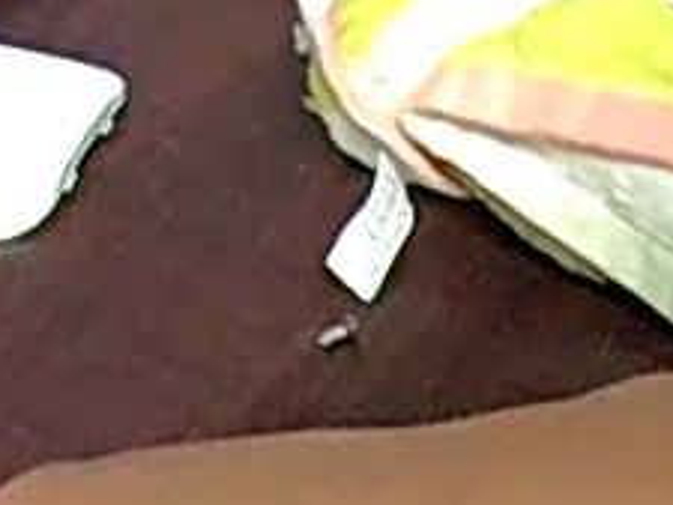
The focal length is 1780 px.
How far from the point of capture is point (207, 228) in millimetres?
476

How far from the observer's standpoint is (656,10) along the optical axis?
0.443m

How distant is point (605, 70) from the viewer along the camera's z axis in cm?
43.0

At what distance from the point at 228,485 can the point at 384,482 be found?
20 millimetres

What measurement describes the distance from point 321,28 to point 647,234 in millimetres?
94

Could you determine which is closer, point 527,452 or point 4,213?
point 527,452

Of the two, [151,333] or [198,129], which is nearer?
[151,333]

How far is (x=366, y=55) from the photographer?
478 millimetres

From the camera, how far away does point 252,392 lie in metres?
0.434

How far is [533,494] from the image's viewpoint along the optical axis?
0.229 meters

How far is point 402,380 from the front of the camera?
16.99 inches

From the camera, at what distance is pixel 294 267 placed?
46.1 cm

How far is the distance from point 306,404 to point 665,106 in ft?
0.368

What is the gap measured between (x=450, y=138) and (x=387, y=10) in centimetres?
5.1

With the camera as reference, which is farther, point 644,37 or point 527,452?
point 644,37

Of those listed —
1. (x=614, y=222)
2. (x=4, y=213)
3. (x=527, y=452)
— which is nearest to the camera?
(x=527, y=452)

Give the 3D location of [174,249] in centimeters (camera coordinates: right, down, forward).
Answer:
(-4.2, -0.1, 46.9)

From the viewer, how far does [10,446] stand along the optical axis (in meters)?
0.418

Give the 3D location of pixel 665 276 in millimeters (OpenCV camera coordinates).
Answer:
(79, 6, 427)

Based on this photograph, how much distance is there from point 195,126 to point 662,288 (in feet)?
0.481

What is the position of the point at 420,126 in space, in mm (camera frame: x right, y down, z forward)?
(21, -32, 453)

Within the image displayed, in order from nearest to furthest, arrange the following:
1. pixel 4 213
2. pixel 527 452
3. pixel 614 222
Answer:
pixel 527 452
pixel 614 222
pixel 4 213
